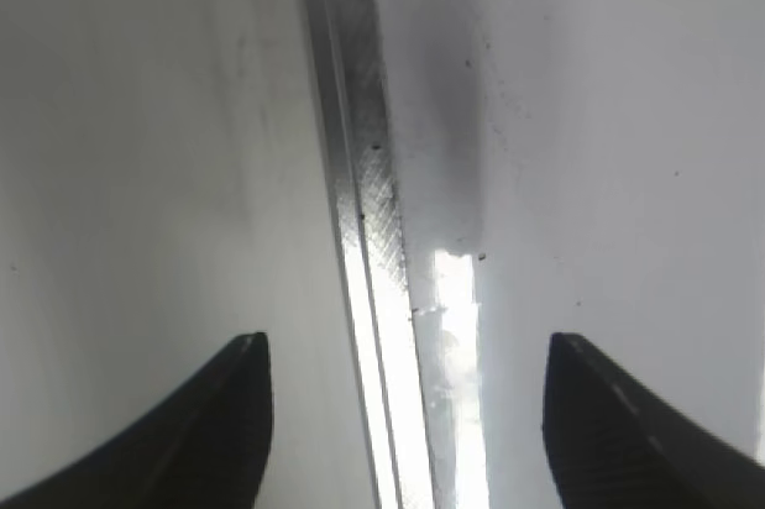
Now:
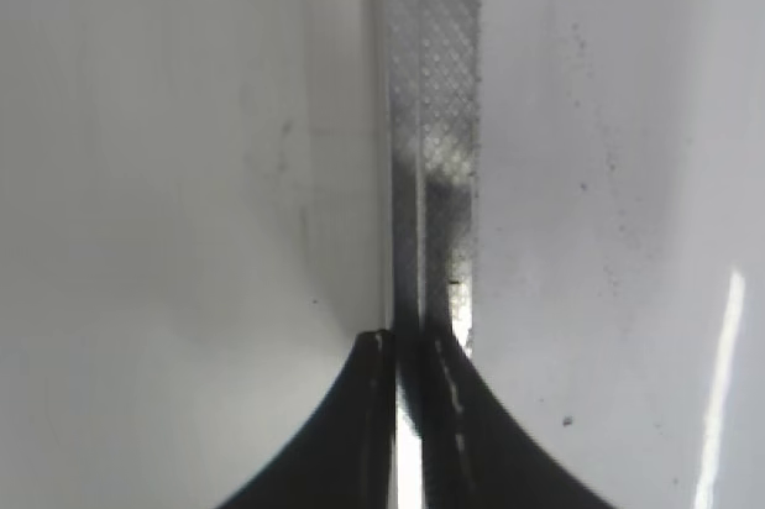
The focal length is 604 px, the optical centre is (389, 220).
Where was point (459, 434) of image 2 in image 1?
on the gripper
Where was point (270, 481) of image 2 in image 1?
on the gripper
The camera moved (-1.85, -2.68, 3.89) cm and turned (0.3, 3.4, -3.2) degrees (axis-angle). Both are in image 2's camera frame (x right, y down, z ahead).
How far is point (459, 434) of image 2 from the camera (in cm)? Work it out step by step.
Same point in image 1: it moves with the camera, so can't triangulate
Depth by eye: about 8.1 cm
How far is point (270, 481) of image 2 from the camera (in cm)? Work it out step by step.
Same point in image 1: it moves with the camera, so can't triangulate
Depth by eye: about 7.3 cm
